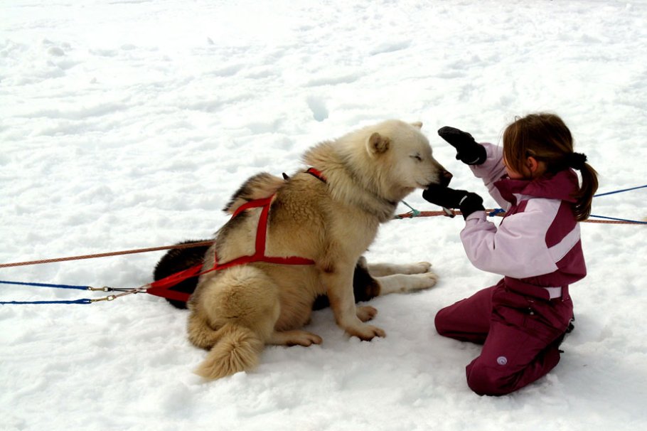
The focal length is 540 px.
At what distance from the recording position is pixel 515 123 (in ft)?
8.55

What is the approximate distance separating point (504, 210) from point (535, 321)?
0.86 metres

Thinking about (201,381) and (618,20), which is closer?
(201,381)

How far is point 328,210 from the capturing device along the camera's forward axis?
3.09 metres

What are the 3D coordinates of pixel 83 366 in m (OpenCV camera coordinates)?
(-1.29, 0.81, 2.87)

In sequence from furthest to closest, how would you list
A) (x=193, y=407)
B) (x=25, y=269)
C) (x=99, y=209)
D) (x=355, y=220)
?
(x=99, y=209), (x=25, y=269), (x=355, y=220), (x=193, y=407)

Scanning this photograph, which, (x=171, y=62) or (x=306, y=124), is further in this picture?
(x=171, y=62)

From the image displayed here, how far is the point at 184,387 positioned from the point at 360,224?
1281mm

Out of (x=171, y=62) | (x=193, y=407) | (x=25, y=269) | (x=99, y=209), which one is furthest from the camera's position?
(x=171, y=62)

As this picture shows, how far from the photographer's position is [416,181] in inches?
121

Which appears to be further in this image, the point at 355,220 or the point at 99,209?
the point at 99,209

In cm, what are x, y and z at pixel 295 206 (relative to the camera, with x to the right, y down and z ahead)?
(-16, -5, 312)

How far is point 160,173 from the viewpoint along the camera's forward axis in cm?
548

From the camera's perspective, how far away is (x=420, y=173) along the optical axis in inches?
120

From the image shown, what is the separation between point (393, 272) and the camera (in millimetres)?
3854

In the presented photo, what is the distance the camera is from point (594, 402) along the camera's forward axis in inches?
97.3

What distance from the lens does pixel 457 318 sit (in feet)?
10.1

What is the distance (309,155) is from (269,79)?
4713mm

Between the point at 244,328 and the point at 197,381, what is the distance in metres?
0.37

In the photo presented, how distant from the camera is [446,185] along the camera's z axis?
10.2 ft

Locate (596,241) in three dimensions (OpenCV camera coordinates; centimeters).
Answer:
(202, 19, 396)

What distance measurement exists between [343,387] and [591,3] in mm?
10366

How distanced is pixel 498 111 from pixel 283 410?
500cm
